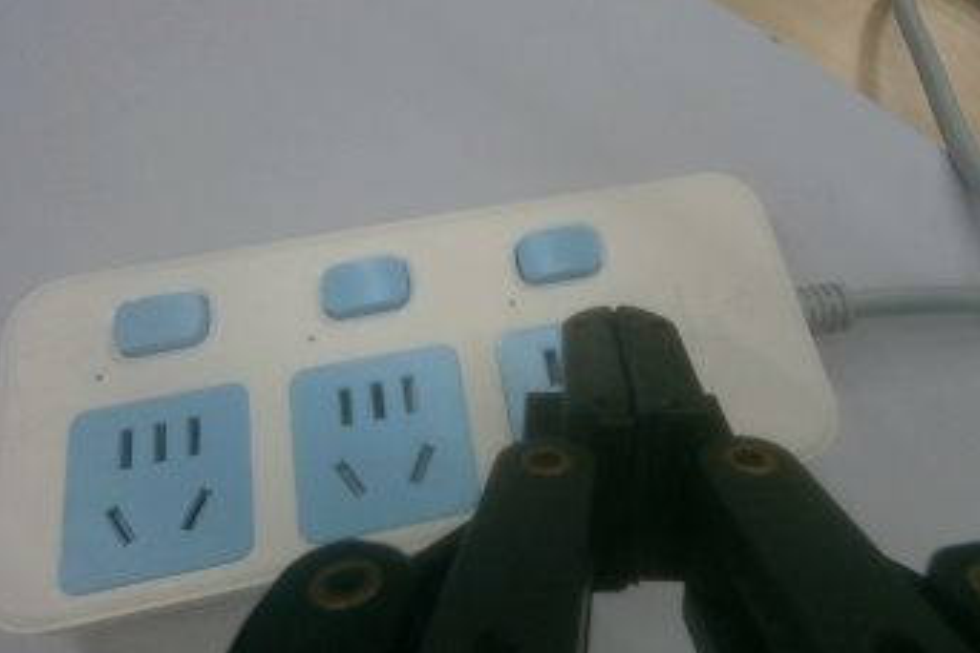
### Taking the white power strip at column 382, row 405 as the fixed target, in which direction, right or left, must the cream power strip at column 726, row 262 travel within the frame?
Left.

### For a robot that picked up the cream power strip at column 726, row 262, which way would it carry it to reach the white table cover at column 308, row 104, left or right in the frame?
Left.

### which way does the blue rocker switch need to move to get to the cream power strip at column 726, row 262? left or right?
Right.

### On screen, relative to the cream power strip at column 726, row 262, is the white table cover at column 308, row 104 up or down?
Up.

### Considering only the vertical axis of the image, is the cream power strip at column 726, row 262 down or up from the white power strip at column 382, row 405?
Up.

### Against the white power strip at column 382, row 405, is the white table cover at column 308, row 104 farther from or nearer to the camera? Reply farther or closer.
Farther.

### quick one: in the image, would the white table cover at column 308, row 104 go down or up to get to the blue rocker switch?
Down.

